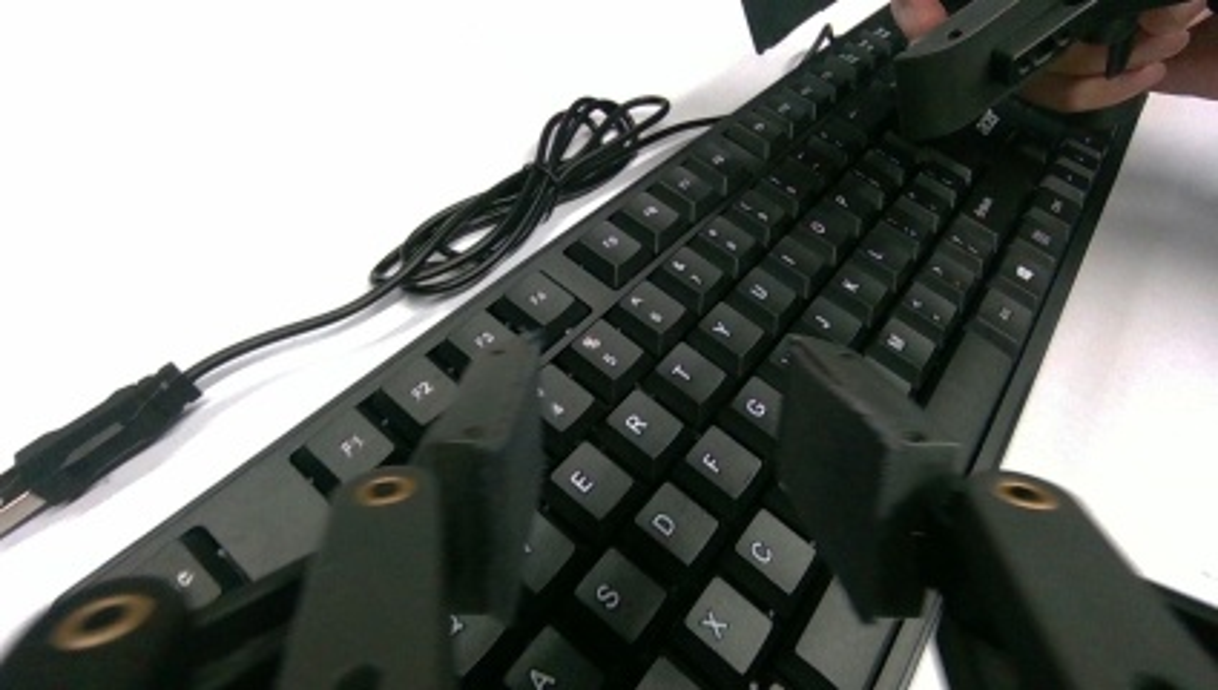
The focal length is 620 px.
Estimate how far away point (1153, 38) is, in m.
0.197
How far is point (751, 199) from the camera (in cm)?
19.4
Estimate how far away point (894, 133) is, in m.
0.235
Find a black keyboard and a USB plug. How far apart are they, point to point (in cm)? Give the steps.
Black keyboard: at (817, 228), depth ≈ 19.2 cm
USB plug: at (73, 452), depth ≈ 12.9 cm
Offset in the image plane ≈ 18.6 cm
Depth offset = 19.2 - 12.9 = 6.3 cm
Distance = √(offset in the image plane² + depth offset²) = √(18.6² + 6.3²) = 19.6 cm
